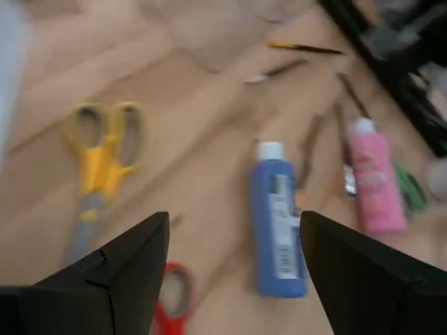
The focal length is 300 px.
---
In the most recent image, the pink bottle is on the right.
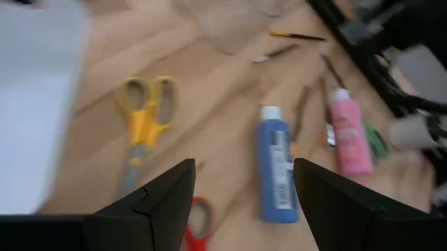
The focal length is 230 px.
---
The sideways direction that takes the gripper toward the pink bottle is right.
